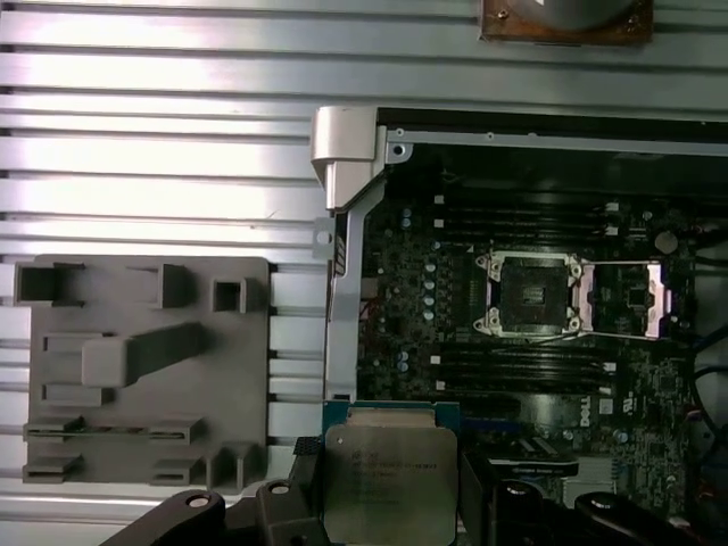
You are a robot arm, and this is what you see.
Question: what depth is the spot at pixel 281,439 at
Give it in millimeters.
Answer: 414 mm

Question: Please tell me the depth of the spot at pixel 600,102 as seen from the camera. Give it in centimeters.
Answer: 41.9 cm

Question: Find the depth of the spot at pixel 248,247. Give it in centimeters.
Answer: 41.9 cm

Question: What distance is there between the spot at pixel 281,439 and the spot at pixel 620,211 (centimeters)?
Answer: 36.6 cm

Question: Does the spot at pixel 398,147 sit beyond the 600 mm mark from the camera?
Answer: no

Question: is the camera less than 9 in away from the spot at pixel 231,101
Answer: no

